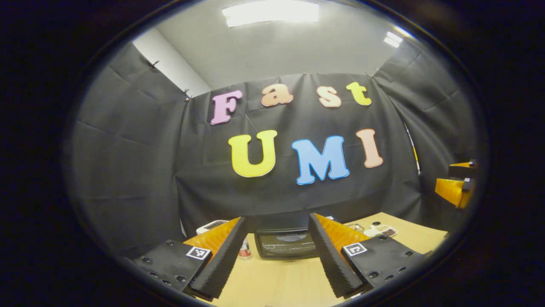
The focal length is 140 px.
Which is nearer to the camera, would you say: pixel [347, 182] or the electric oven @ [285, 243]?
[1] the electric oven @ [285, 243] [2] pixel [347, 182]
1
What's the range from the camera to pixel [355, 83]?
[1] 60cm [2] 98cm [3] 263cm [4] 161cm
2
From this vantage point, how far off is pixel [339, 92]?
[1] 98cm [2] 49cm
1
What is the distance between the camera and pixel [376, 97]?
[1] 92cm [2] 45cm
1
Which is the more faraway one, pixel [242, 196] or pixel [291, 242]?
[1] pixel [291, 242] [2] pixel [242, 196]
2
